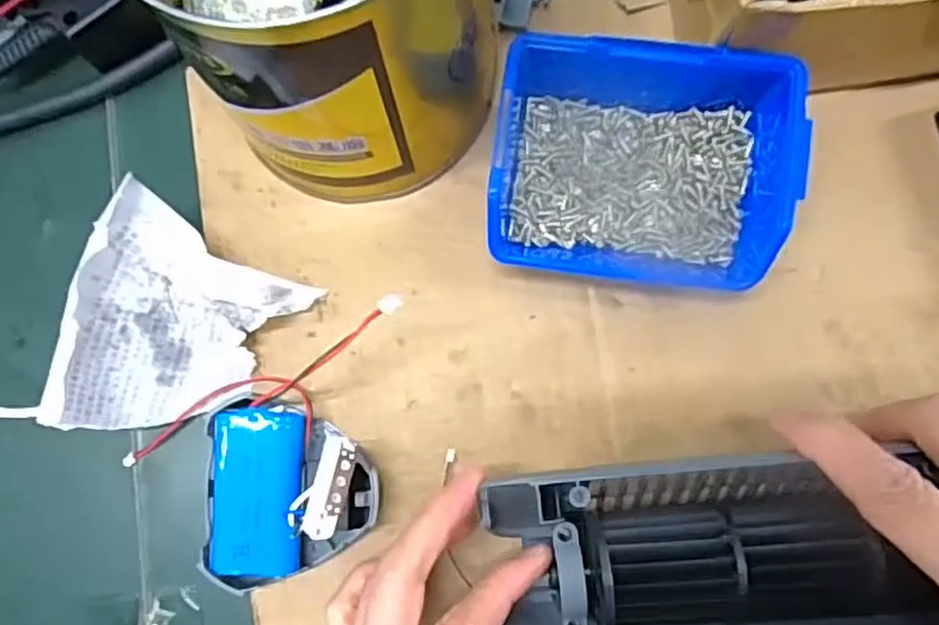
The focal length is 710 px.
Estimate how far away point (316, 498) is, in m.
0.263
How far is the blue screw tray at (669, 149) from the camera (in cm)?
28.3
